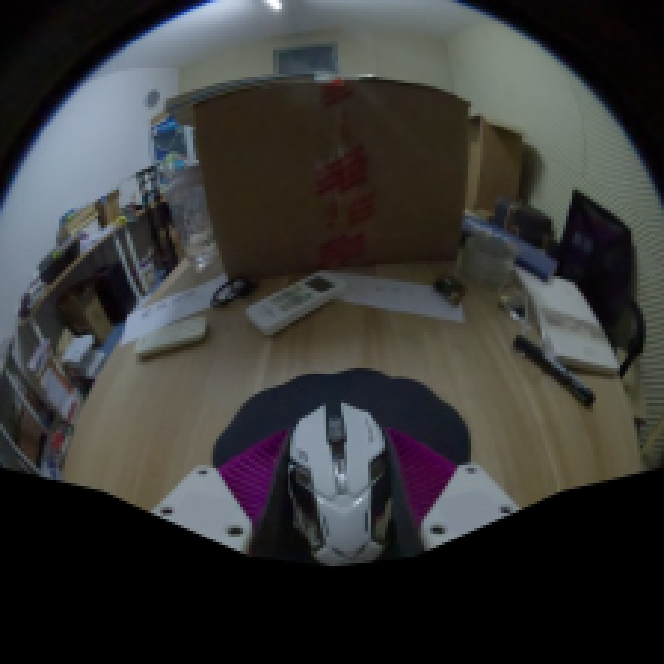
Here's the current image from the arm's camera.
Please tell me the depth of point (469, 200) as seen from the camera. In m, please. It's about 1.69 m away.
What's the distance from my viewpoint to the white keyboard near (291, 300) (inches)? It's 13 in away.
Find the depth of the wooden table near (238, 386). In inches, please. That's 10 in.
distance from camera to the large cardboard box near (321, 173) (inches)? 12 in from the camera.
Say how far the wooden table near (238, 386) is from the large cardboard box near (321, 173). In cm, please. The distance is about 29 cm.
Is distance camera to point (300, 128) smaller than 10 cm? no
